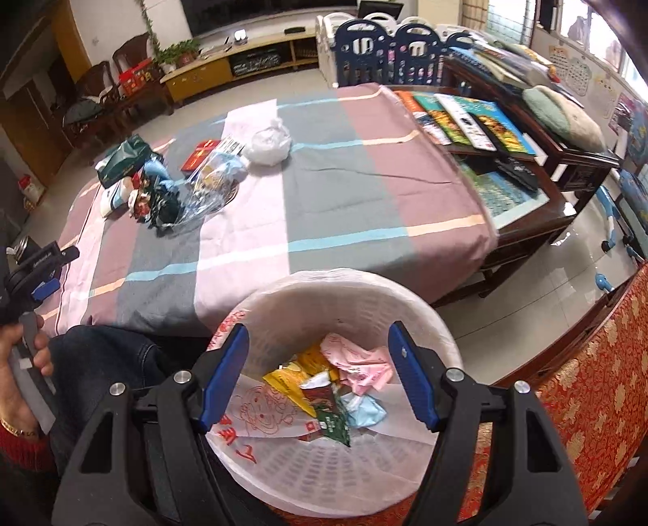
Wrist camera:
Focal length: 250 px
Measured from the camera, the closer of point [117, 312] and point [410, 93] is point [117, 312].
In the real scene, point [322, 321] and point [342, 446] are separated by twenty-two centimetres, point to point.
Between point [190, 165] and point [437, 347], the more distant from the lens is point [190, 165].
